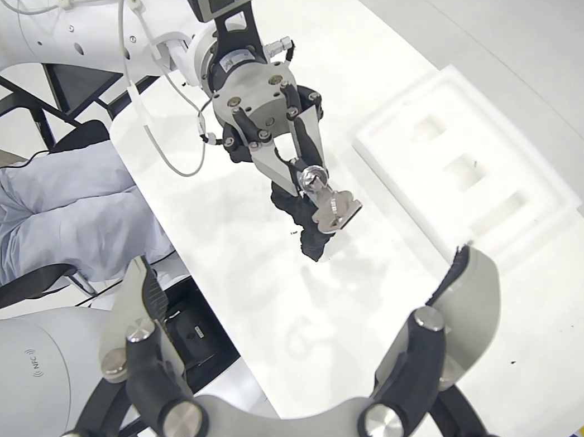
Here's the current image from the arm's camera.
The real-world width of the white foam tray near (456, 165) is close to 22.0 cm.
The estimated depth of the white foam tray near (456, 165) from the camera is 41.9 cm.
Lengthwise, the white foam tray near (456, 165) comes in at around 33.8 cm.
